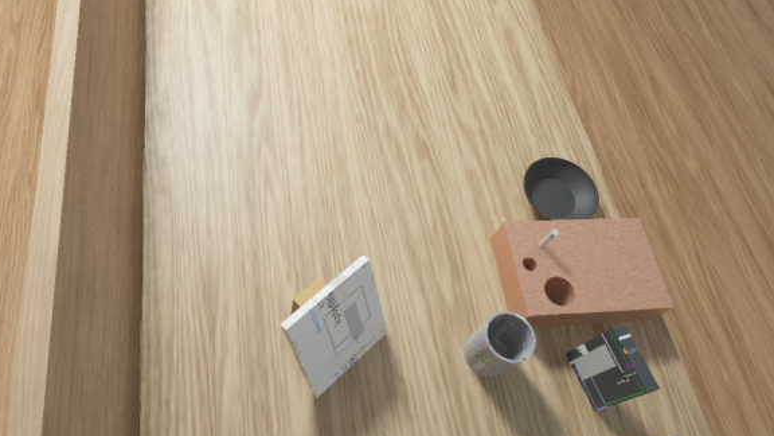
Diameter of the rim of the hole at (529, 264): 0.7 in
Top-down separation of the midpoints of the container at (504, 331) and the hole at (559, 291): 4.3 in
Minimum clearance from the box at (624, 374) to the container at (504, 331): 3.0 in
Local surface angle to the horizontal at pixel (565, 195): 1°
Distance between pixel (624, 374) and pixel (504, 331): 5.3 in
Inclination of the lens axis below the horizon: 59°
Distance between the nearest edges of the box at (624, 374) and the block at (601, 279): 1.3 in
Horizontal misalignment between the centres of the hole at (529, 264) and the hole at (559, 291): 1.9 in
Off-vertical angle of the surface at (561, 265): 90°
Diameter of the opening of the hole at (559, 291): 1.6 in
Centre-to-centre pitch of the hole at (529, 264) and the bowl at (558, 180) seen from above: 6.0 in
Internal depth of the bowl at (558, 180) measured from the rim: 0.9 in
